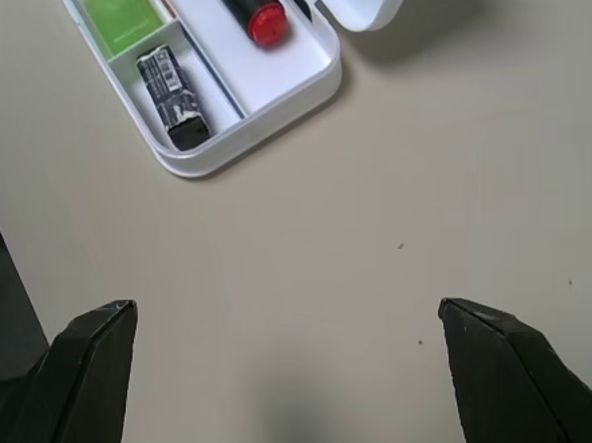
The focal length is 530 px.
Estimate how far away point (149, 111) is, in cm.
22.6
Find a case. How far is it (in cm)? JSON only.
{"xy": [253, 89], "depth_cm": 21.9}
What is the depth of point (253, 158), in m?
0.216
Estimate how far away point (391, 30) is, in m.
0.223
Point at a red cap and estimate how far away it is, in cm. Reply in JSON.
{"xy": [269, 24], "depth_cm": 21.8}
